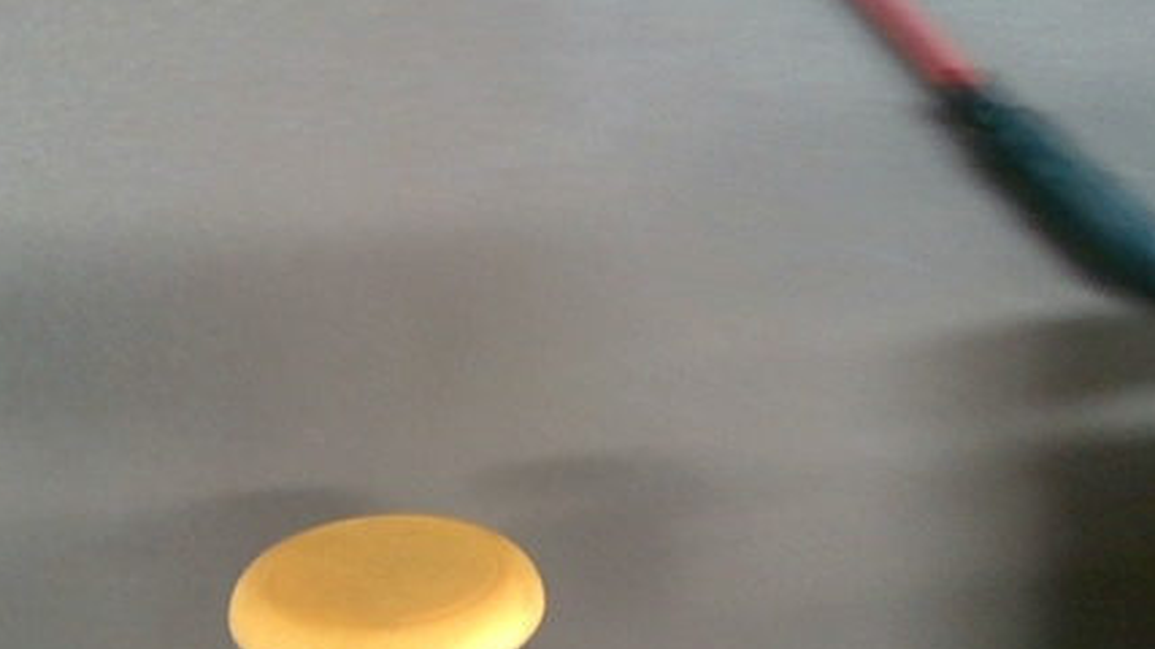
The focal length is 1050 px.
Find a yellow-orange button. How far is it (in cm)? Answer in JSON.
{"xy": [385, 615], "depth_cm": 13.1}
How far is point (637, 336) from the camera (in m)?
0.178
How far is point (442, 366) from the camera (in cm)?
18.0
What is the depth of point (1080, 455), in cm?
18.1
